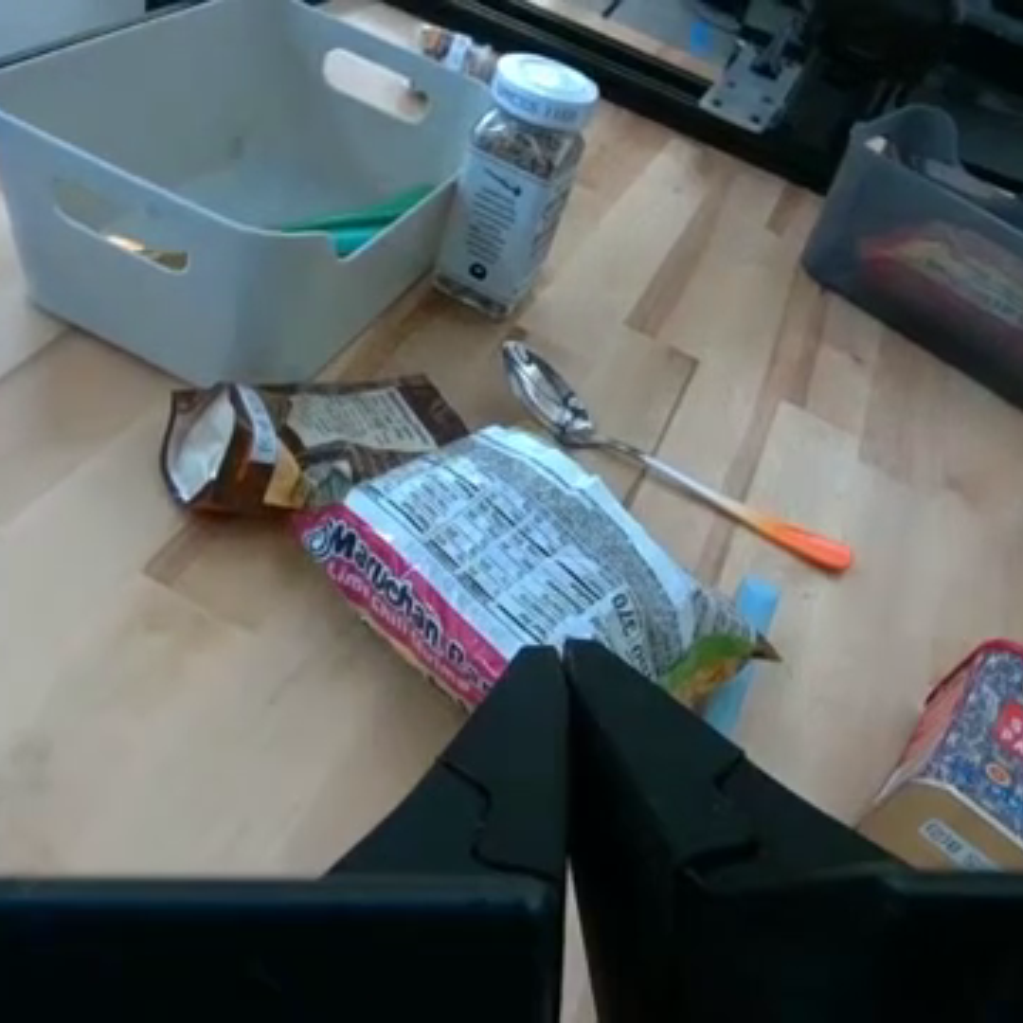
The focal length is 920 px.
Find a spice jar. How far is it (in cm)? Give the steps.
Location: (524, 157)
Endpoints: (473, 304), (553, 64)
Span in the image = √((553 - 473)² + (304 - 64)²) = 253 px
Actual span ≈ 10.9 cm
Distance from the camera = focal length · actual span / span in the image = 920 · 10.9 / 253 = 39.6 cm
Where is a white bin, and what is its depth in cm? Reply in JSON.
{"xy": [183, 137], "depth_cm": 43.5}
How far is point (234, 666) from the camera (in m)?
0.279
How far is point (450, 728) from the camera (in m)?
0.283
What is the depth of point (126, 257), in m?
0.323
